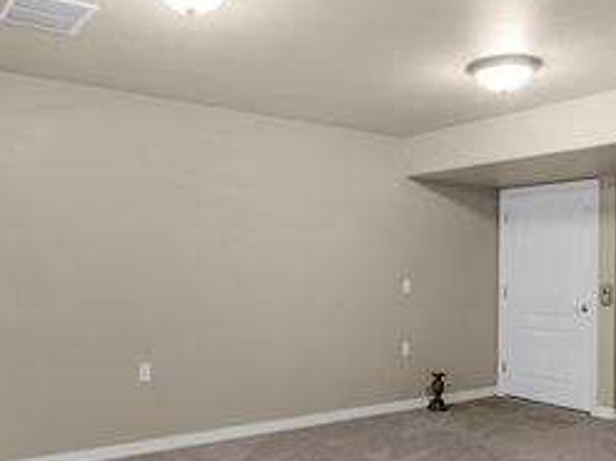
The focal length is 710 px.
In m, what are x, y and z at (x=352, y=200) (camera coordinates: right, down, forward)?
(0.37, -0.24, 6.03)

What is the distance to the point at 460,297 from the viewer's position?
6.75 metres

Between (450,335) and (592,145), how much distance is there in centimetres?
244

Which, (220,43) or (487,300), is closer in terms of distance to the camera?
(220,43)

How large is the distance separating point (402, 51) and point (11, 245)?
8.54ft

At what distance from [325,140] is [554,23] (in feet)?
8.63

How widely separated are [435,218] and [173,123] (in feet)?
8.93

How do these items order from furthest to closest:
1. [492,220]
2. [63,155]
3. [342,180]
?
1. [492,220]
2. [342,180]
3. [63,155]

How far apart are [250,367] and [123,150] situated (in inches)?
72.5

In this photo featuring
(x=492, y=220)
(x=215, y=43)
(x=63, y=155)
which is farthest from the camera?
(x=492, y=220)

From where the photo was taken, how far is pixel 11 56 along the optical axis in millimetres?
4046

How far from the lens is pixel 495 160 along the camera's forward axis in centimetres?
557

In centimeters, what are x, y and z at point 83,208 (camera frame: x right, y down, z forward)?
(-147, -14, 463)

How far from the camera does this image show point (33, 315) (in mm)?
4399

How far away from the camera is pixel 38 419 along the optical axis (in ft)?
14.3

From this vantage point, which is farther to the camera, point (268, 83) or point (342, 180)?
point (342, 180)

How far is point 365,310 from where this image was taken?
6053 mm

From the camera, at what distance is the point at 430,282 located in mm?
6544

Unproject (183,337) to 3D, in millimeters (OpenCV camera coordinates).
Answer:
(-888, 765, 4997)

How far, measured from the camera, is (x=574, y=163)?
219 inches

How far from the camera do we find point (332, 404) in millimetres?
5790

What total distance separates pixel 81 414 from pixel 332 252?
2.37 m

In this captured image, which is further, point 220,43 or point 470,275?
point 470,275
